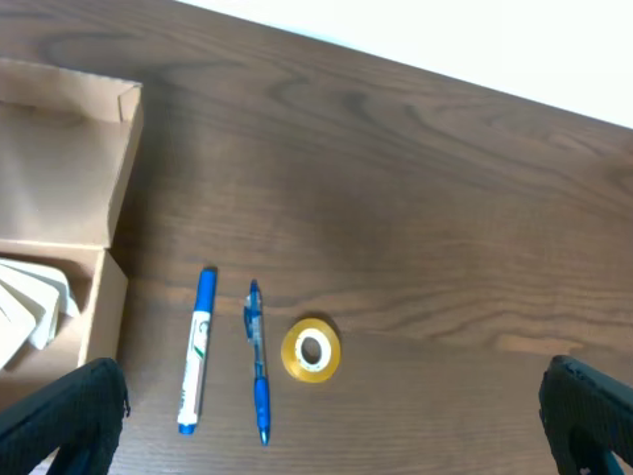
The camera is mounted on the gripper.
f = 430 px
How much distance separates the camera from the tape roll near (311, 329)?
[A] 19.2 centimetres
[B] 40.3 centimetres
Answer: [B] 40.3 centimetres
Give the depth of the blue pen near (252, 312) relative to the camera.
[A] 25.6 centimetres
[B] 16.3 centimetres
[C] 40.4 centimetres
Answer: [C] 40.4 centimetres
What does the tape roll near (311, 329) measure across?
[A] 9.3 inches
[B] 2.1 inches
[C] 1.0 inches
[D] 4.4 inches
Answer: [B] 2.1 inches
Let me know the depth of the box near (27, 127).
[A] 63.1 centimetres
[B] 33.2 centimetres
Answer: [B] 33.2 centimetres
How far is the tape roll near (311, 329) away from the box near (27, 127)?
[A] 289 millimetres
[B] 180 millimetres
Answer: [A] 289 millimetres
